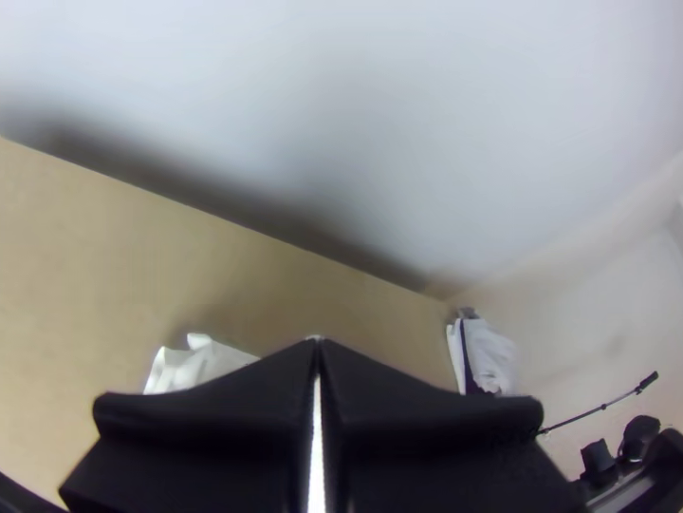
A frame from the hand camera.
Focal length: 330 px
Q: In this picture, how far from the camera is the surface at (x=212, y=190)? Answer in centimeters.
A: approx. 59.0 centimeters
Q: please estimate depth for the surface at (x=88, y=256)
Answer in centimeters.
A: approx. 22.6 centimeters
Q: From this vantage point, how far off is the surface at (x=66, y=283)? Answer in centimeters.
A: approx. 20.0 centimeters
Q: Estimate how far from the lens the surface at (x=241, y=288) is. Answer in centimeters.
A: approx. 35.0 centimeters
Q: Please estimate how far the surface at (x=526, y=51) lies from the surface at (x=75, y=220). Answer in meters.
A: approx. 0.677 meters
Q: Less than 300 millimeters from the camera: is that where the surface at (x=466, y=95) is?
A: no
